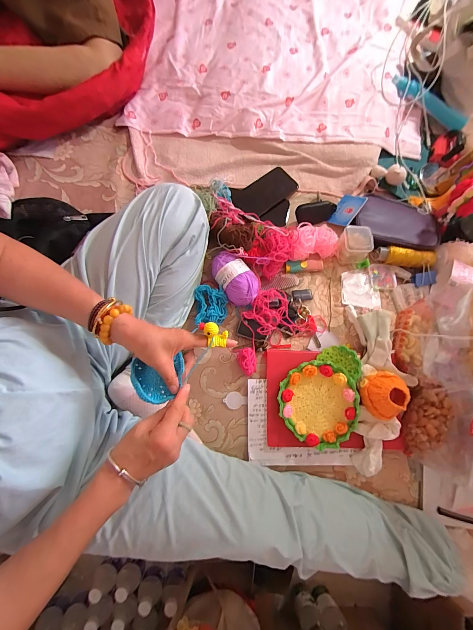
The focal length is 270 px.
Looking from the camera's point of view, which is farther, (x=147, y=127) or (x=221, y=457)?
(x=147, y=127)

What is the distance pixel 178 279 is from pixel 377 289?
414 mm

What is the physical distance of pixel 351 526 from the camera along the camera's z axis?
0.435 metres

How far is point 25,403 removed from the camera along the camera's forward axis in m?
0.324

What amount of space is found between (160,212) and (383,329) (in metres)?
0.456

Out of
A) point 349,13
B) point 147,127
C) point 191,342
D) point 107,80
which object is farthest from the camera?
point 349,13

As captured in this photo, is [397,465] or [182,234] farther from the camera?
[397,465]

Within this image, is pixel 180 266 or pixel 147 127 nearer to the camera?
pixel 180 266

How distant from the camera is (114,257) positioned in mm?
442

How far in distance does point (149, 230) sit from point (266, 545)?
1.651 feet

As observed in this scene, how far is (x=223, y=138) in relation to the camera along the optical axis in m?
0.663

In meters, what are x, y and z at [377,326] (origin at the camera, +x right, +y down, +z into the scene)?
(0.270, 0.022, 0.523)

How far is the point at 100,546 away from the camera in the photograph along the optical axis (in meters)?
0.388

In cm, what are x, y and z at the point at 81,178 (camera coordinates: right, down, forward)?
(-35.1, -31.0, 61.9)

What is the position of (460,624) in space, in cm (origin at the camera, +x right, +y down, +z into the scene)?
(58.8, 81.4, 71.5)

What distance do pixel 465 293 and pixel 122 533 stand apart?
28.74 inches

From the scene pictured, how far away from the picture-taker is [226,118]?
655 millimetres

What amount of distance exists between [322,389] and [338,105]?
68.4cm

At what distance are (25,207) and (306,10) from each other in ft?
2.986

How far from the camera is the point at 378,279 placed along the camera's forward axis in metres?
0.587

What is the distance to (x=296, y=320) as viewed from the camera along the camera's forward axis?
0.560 meters

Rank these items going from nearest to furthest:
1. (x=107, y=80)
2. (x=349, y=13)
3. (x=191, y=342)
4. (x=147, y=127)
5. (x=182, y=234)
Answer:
(x=191, y=342), (x=182, y=234), (x=107, y=80), (x=147, y=127), (x=349, y=13)

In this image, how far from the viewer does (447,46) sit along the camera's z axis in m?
0.630
